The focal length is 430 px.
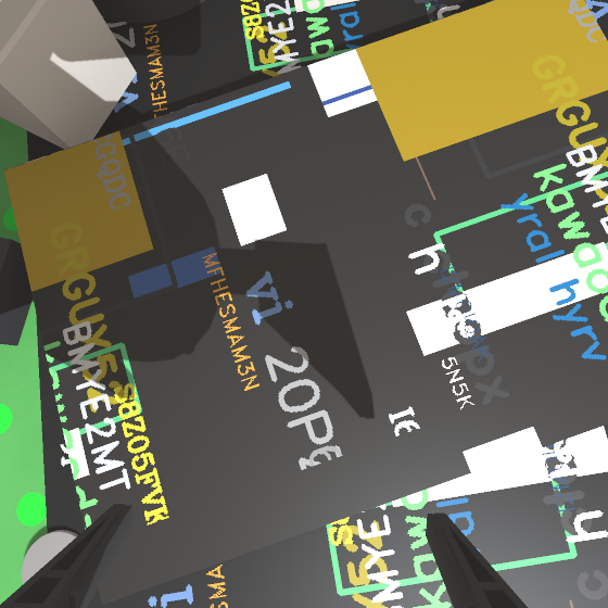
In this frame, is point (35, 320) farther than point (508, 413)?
Yes

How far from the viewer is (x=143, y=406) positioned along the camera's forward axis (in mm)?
146

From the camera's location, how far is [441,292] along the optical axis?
14.8cm

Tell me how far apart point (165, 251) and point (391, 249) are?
0.081m

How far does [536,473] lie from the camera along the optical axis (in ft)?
0.502

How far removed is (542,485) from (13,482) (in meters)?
0.195

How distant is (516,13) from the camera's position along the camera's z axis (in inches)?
6.54

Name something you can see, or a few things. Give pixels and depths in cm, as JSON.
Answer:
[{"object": "book", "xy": [328, 285], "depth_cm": 15.0}]

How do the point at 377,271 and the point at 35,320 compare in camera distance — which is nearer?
the point at 377,271

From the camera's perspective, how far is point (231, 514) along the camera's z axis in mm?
138

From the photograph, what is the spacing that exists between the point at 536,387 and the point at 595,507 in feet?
0.170

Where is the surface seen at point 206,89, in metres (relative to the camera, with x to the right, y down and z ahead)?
(-0.043, -0.094, 0.189)

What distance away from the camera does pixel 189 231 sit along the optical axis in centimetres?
15.7

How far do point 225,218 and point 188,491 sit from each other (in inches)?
3.71

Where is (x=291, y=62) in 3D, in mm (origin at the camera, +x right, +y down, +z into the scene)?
(-5, -106, 189)

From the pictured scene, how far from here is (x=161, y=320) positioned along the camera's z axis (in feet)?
0.497

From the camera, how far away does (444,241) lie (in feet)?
0.496
